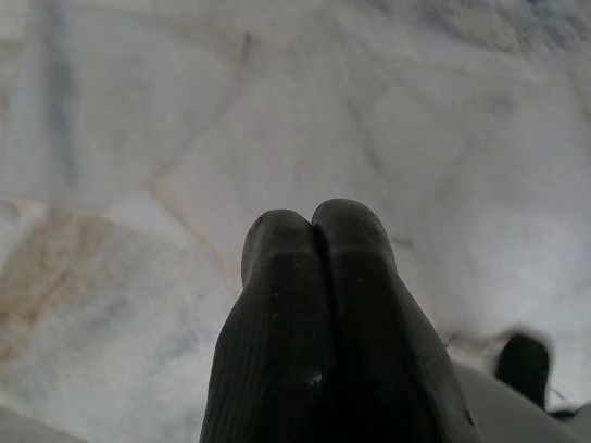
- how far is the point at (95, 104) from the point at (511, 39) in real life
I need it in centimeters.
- 63.7 centimeters
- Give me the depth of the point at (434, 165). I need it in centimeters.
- 65.5 centimeters
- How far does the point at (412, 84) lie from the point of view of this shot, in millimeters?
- 655 millimeters
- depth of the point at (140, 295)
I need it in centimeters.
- 66.1 centimeters
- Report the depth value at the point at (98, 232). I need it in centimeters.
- 66.0 centimeters
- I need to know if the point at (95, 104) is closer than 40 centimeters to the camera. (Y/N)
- N
